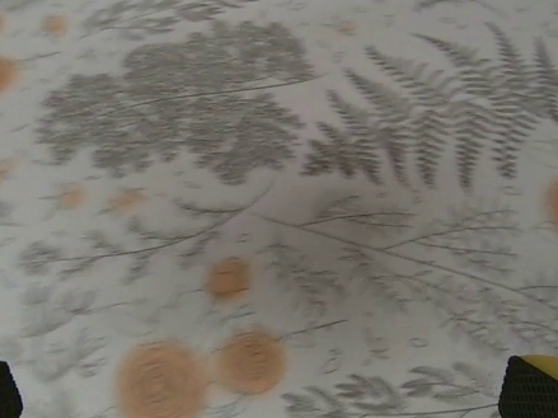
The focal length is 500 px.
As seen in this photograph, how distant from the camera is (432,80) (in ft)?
0.900

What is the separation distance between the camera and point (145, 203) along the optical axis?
24.8cm

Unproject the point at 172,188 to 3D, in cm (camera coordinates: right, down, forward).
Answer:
(-5.4, -1.0, 25.1)

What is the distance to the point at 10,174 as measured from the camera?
254 millimetres

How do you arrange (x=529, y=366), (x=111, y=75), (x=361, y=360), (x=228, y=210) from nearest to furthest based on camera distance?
(x=529, y=366), (x=361, y=360), (x=228, y=210), (x=111, y=75)

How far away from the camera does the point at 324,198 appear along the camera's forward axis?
9.77 inches

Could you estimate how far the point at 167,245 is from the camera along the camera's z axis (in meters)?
0.239

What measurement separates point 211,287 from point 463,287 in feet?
0.379

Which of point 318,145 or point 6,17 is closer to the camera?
point 318,145

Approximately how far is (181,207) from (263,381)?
0.300 feet

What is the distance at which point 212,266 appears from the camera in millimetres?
236

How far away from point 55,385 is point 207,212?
10.3 cm

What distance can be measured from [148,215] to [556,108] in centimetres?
22.1

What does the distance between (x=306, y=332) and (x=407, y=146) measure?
10.8cm

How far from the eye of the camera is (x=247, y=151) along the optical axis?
0.258 m

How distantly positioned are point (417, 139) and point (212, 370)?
15.3 centimetres

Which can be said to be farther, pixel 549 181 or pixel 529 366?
pixel 549 181

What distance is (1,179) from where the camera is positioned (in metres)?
0.253

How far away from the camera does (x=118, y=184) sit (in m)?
0.252

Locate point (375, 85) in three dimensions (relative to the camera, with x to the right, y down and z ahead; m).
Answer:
(0.053, -0.068, 0.273)

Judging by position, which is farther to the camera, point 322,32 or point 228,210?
point 322,32

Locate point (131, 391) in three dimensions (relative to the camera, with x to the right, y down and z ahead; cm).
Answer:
(-6.4, 7.9, 21.4)

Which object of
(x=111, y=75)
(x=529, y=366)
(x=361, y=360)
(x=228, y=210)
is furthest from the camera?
(x=111, y=75)
